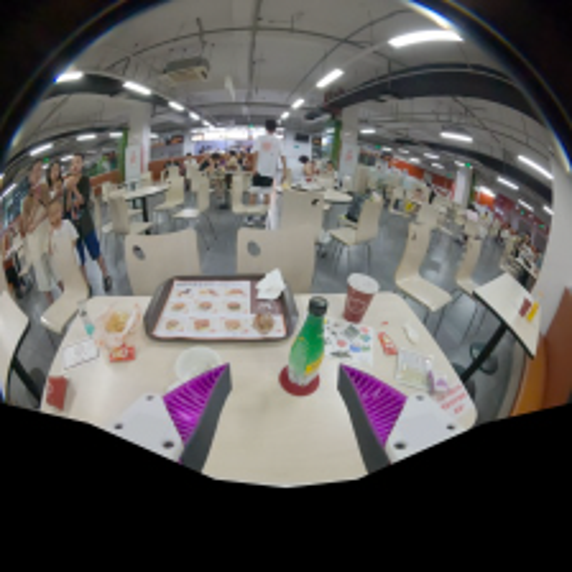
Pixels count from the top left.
[request] What distance is the flat tray @ [215, 310] from the camera at, in cm? Use a full sentence.
[reply] Along the camera's viewing axis, the flat tray @ [215, 310] is 61.3 centimeters out.
[request] Which one is less deep in the scene, the white card @ [271, 287] or the pale worktop @ [269, 422]? Use a full sentence.
[reply] Of the white card @ [271, 287] and the pale worktop @ [269, 422], the one in front from the camera's view is the pale worktop.
[request] Taking depth into account, what's the distance between the pale worktop @ [269, 422] and the brown paper cup @ [361, 297], in cm? Use a full sentence.
[reply] The distance of the pale worktop @ [269, 422] from the brown paper cup @ [361, 297] is about 38.7 centimeters.
[request] What's the range from the camera to the brown paper cup @ [361, 297], in cm? Use a full sentence.
[reply] In camera coordinates, the brown paper cup @ [361, 297] has a depth of 57.5 centimeters.
[request] Say which is more distant from the camera: point [139, 361] or the bottle @ [307, 343]. Use a full sentence.
[reply] Depth comparison of point [139, 361] and the bottle @ [307, 343]: the farther is point [139, 361].
[request] Report the depth value at point [389, 412]. In cm, please. Use a full sentence.
[reply] The depth of point [389, 412] is 8.5 centimeters.
[request] From this vantage point, how far off is point [282, 131], in cm? Use a full sentence.
[reply] The camera sees point [282, 131] at a depth of 674.1 centimeters.
[request] Answer this for the image: point [420, 425] closer to the camera than point [215, 236]?
[reply] yep
